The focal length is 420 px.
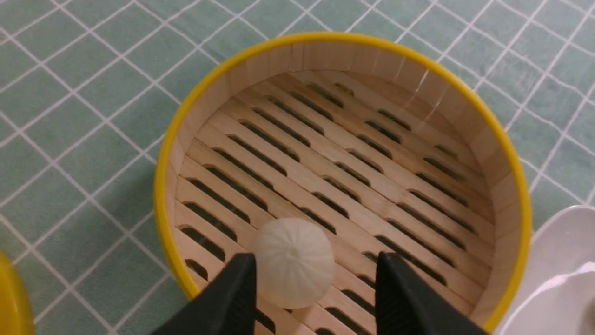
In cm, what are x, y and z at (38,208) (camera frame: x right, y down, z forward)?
(-18.1, 2.5, 29.2)

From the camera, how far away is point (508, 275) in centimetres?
24.0

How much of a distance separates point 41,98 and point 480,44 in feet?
1.23

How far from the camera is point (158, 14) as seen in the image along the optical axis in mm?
373

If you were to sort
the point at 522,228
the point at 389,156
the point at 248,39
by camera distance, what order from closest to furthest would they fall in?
the point at 522,228 < the point at 389,156 < the point at 248,39

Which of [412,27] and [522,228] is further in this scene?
[412,27]

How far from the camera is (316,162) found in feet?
0.97

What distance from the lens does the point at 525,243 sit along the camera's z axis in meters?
0.24

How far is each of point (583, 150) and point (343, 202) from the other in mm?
218

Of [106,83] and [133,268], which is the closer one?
[133,268]

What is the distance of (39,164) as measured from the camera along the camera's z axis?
12.02 inches

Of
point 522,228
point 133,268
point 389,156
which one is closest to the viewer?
point 522,228

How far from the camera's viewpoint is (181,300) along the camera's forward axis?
0.900ft

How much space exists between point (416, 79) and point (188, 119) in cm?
16.4

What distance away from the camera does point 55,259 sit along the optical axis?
0.28m

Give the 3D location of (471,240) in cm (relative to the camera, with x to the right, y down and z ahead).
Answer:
(11.4, 4.5, 28.1)

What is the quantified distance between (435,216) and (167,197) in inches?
6.91

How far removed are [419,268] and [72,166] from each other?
255 mm

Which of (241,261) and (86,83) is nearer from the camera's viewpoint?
(241,261)

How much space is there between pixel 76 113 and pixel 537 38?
40.9cm

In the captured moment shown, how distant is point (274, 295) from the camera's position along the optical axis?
23.5 centimetres

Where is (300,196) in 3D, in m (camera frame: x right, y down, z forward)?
(0.000, 0.016, 0.285)

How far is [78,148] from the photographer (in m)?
0.31
